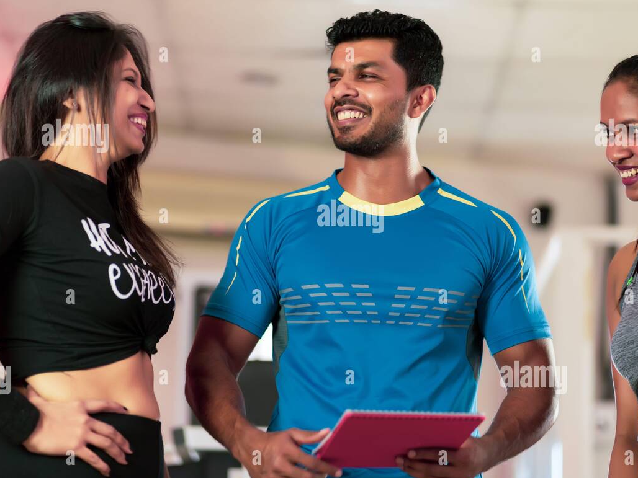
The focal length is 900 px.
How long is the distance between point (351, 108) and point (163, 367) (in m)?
4.87

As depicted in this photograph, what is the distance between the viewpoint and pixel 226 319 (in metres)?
1.94

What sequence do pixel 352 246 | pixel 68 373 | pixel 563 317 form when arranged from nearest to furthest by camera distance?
pixel 68 373, pixel 352 246, pixel 563 317

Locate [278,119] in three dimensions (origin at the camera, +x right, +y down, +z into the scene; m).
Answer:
(-0.28, -0.82, 6.19)

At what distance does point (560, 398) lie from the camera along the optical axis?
15.1ft

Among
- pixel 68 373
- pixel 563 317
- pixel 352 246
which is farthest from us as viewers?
pixel 563 317

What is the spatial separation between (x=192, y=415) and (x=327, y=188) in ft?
13.5

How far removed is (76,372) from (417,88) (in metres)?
1.07

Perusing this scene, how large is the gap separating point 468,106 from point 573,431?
86.8 inches

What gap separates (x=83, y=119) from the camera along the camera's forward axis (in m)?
1.71

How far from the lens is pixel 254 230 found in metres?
2.00

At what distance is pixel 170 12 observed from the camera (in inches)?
181

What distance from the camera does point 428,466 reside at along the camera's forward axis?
4.84 ft

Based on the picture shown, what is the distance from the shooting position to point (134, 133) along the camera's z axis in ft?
5.94

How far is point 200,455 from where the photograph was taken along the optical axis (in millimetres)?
5222

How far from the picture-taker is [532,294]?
197 centimetres

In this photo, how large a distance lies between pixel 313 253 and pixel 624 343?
2.14 ft

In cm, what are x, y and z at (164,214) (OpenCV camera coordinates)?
(-95, -15, 555)

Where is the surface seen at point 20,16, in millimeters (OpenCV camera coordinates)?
(-1552, -1160, 4738)

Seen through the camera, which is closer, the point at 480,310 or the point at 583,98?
the point at 480,310

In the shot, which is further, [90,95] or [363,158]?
[363,158]

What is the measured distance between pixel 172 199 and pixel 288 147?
0.94m

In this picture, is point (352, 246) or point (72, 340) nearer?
point (72, 340)
